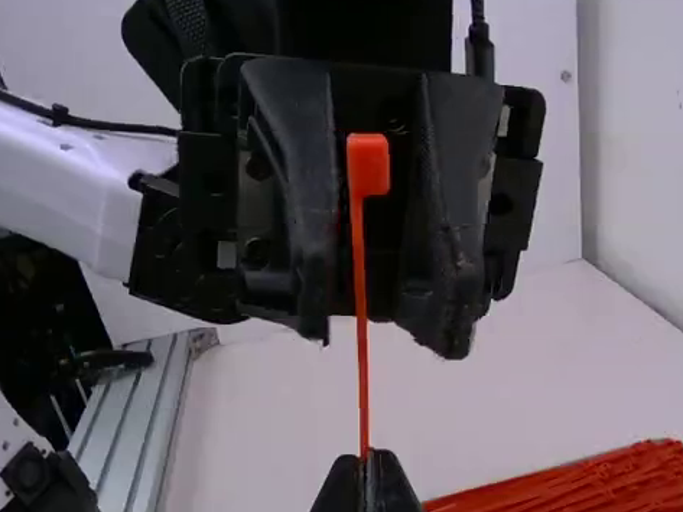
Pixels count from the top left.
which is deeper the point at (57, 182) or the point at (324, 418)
point at (324, 418)
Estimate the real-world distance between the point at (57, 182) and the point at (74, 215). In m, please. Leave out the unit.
0.016
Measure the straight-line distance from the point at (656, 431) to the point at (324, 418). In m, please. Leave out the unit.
0.366
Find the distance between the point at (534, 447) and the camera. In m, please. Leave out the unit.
0.575
